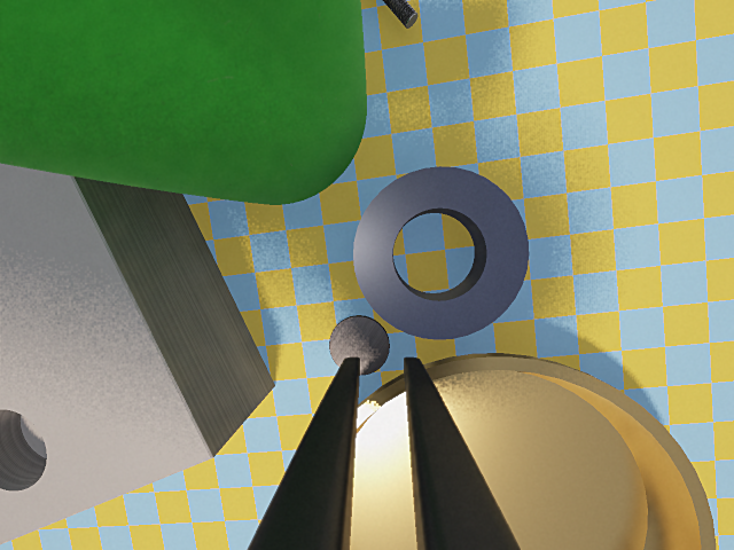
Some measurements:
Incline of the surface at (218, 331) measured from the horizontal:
90 deg
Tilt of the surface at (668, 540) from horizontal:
66 deg
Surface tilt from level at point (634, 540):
0 deg
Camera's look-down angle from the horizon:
83 deg
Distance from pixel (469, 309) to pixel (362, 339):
45 mm
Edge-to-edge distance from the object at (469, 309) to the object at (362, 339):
6 mm
